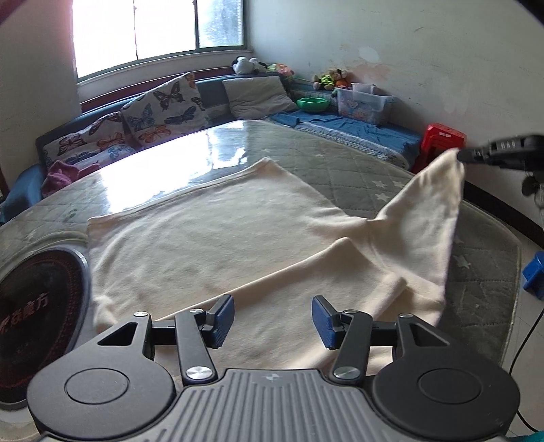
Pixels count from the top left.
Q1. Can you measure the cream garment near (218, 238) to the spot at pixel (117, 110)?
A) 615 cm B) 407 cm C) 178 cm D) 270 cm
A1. C) 178 cm

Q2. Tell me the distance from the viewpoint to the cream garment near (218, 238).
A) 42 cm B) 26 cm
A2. B) 26 cm

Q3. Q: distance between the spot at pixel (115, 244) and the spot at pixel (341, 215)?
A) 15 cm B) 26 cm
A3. B) 26 cm

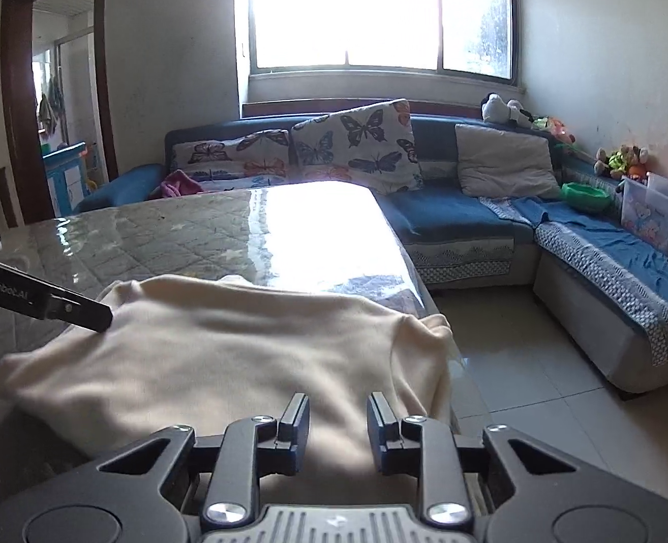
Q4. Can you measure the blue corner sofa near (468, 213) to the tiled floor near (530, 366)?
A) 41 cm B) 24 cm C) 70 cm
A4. C) 70 cm

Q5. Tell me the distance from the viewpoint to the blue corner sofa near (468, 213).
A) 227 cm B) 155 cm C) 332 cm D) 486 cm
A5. B) 155 cm

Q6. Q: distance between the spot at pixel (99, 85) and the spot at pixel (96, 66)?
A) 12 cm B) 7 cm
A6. A) 12 cm

